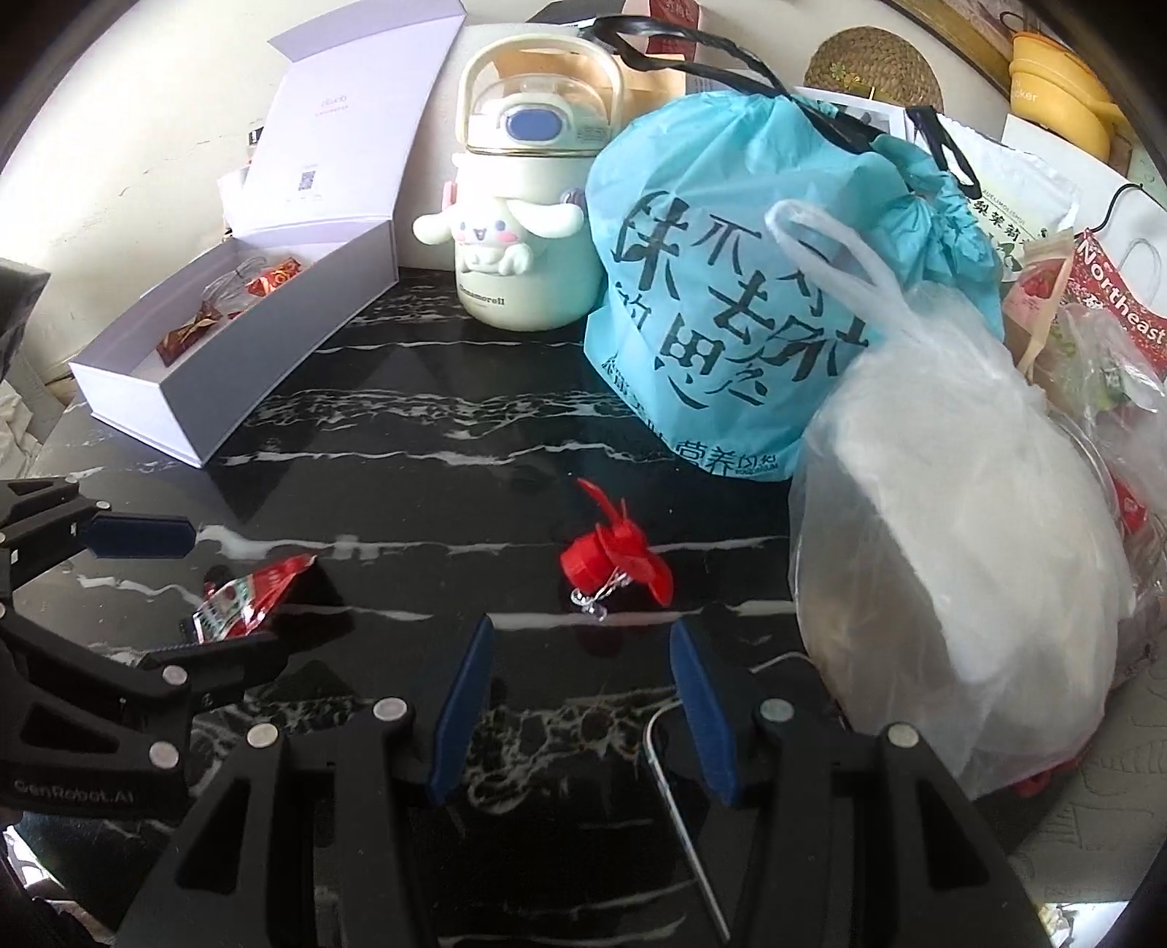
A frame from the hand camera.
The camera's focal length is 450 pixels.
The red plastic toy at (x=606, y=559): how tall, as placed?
It stands 28 millimeters high.
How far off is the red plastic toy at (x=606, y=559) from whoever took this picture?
151 millimeters, roughly.
